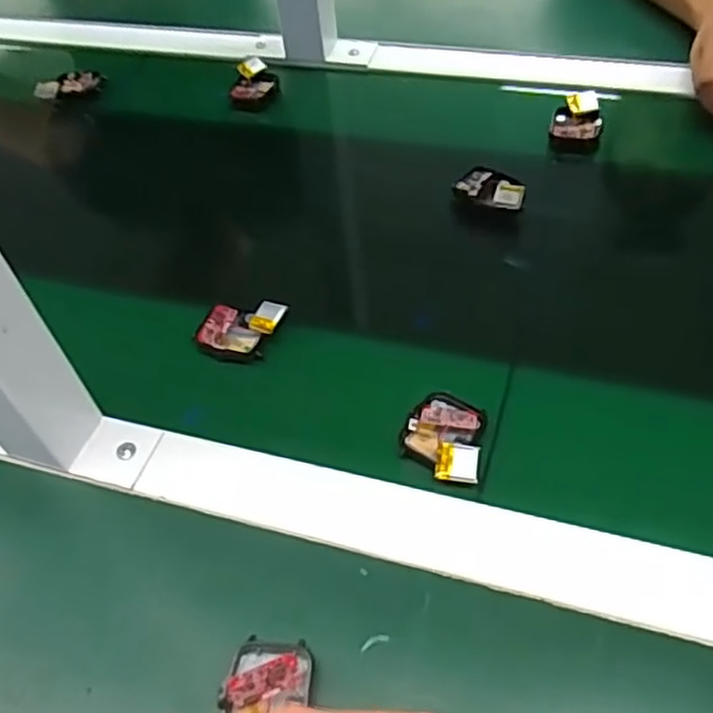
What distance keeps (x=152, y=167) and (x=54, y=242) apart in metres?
0.20

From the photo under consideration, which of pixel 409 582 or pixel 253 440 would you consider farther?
pixel 253 440

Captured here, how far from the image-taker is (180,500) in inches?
15.12

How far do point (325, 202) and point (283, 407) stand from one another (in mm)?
423

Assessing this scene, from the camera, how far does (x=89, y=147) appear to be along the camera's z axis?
1.09 m

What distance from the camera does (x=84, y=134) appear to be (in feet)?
3.54

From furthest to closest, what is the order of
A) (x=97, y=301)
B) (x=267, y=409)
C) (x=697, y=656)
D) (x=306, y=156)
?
(x=306, y=156) → (x=97, y=301) → (x=267, y=409) → (x=697, y=656)

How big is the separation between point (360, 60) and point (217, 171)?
2.082 ft

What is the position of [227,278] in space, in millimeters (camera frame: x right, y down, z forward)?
(-178, -107, 976)

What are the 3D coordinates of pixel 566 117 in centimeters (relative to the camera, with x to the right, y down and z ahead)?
(16.5, -18.7, 55.5)

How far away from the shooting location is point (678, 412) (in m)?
0.47

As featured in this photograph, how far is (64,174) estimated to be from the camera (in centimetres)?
108.4

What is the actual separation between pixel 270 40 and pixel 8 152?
52.6cm

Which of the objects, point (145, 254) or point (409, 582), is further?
point (145, 254)

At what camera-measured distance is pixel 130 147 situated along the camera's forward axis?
113.3 cm

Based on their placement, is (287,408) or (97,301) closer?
(287,408)

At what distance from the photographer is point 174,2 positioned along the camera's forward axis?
86.3 cm

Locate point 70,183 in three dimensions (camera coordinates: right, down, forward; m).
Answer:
(-0.442, -0.267, 1.096)

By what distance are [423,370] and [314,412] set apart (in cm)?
7.3

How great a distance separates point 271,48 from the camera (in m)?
0.67

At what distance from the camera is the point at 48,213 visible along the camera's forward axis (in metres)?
1.09

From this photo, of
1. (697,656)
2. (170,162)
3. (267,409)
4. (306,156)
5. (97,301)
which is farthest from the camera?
(170,162)

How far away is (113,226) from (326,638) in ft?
3.27
